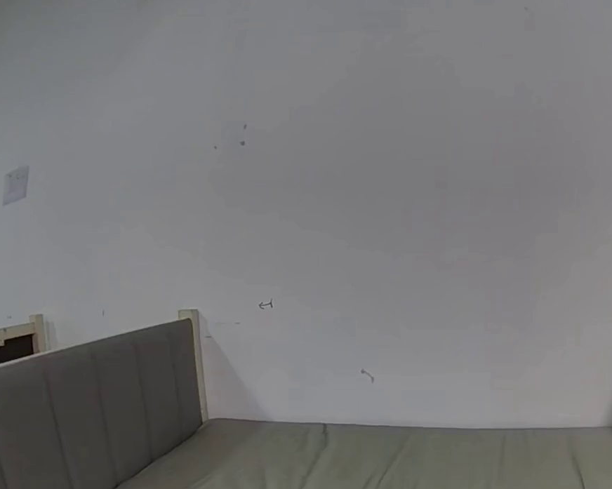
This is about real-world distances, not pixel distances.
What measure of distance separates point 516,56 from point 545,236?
620mm

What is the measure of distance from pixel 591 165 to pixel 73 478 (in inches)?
64.65

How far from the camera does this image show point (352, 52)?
1.28 meters

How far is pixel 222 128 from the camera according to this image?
1390 mm

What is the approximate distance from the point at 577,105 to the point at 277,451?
1413 mm

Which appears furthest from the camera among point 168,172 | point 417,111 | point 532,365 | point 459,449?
point 168,172

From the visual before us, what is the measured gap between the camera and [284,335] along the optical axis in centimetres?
127.3

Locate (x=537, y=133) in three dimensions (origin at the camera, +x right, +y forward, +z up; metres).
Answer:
(0.689, 1.098, 0.387)

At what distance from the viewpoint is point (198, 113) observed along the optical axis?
1.43 meters

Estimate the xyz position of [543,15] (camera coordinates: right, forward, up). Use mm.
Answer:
(741, 1115, 863)

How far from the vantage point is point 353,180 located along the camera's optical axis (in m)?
1.25

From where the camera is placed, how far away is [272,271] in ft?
4.26

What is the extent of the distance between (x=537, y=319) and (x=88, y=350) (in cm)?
124.0

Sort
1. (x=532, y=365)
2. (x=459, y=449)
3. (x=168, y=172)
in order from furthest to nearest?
(x=168, y=172) → (x=532, y=365) → (x=459, y=449)

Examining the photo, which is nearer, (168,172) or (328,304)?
(328,304)

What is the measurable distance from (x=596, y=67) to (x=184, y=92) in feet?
4.73

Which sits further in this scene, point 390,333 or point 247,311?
point 247,311

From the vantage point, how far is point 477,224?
1130 millimetres

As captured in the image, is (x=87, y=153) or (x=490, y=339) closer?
(x=490, y=339)

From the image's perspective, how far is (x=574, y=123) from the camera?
41.90 inches

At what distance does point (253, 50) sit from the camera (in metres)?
1.39

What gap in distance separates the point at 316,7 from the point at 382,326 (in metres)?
1.16

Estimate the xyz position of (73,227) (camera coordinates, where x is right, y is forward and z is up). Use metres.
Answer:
(-0.986, 1.562, 0.123)
